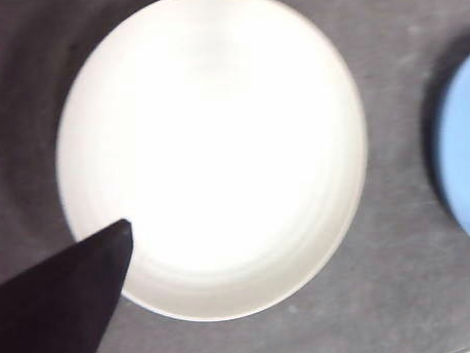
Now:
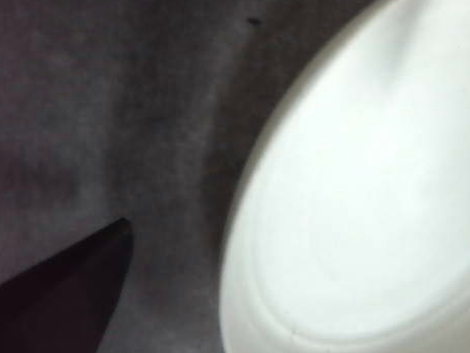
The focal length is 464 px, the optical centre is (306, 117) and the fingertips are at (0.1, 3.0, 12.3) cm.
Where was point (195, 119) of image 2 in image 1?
[42, 100]
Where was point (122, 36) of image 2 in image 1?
out of view
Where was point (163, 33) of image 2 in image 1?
[20, 54]
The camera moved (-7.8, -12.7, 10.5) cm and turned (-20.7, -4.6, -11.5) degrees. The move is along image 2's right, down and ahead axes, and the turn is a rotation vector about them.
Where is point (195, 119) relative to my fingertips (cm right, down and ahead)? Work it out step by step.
In image 1: (42, 100)
Lens distortion: small
With the camera's turn undone = (42, 100) rotated by (20.7, 4.6, 11.5) degrees = (92, -127)
Disparity in y = -127 - 119 = -246 px
Pixels from centre = -127 - 117 = -244 px
Depth = (focal length · move down - pixels from centre · move ahead) / disparity = (464 · (-12.7) - (-244) · 10.5) / (-246) = (-5892.8 - (-2562)) / (-246) = -3330.8 / (-246) = 13.5 cm
Right of the camera = (x - centre x) · depth / focal length = (195 - 306) · 13.5 / 464 = -3.2 cm
Down from the camera = (y - centre y) · depth / focal length = (119 - 117) · 13.5 / 464 = 0.1 cm
From the fingertips = (right, down, depth) - fingertips = (-3.2, 0.1, 13.5) - (0.1, 3.0, 12.3) = (-3.3, -2.9, 1.2) cm
Would closing now pinch that exact spot? no
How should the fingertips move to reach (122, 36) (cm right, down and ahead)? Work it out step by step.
In image 1: out of view, so can't triangulate
Estimated depth ≈ 11.8 cm
Right of the camera = (x - centre x) · depth / focal length = (122 - 306) · 11.8 / 464 = -4.7 cm
Down from the camera = (y - centre y) · depth / focal length = (36 - 117) · 11.8 / 464 = -2.1 cm
From the fingertips = (right, down, depth) - fingertips = (-4.7, -2.1, 11.8) - (0.1, 3.0, 12.3) = (-4.8, -5.1, -0.5) cm
Would closing now pinch that exact spot? no
